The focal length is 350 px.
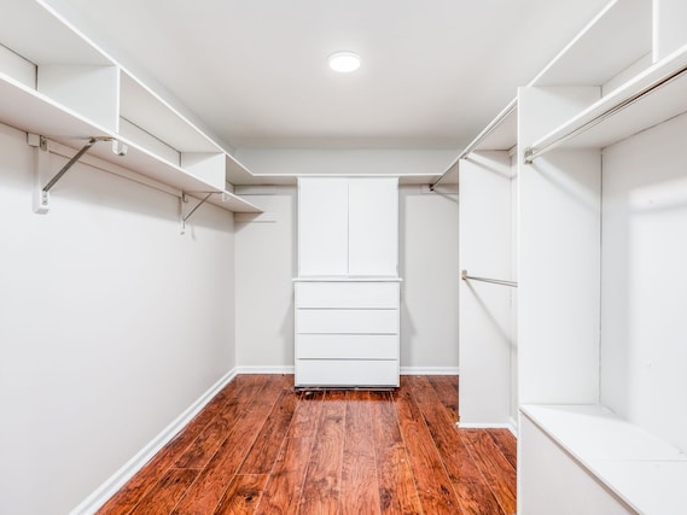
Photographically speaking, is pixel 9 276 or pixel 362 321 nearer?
pixel 9 276

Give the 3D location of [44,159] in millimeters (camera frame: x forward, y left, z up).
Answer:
(1409, 1167, 382)

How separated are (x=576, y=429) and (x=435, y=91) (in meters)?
2.10

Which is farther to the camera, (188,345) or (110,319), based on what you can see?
(188,345)

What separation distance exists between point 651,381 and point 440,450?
1.31 metres

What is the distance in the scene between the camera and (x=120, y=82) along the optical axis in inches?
58.3

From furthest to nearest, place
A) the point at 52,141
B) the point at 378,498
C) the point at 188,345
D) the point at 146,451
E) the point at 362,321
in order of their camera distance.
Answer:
1. the point at 362,321
2. the point at 188,345
3. the point at 146,451
4. the point at 378,498
5. the point at 52,141

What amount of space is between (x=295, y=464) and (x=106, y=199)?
1758 mm

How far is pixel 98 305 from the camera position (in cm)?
172

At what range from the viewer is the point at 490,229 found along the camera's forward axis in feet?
8.12

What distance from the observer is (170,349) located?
2.38 m

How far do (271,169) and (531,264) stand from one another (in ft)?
9.25

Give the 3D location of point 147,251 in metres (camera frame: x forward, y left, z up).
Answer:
(2.13, 1.16, 0.04)

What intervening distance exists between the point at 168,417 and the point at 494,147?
2.81m

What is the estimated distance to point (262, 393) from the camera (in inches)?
125

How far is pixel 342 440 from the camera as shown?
91.5 inches

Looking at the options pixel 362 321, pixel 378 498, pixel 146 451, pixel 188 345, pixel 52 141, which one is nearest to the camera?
pixel 52 141

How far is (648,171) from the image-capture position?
1.28 meters

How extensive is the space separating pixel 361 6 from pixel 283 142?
2.03 meters

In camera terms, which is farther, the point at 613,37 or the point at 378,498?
the point at 378,498

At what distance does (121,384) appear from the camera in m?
1.87

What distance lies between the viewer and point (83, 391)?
1.62 meters

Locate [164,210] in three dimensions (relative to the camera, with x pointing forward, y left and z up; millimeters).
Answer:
(2326, 1156, 305)
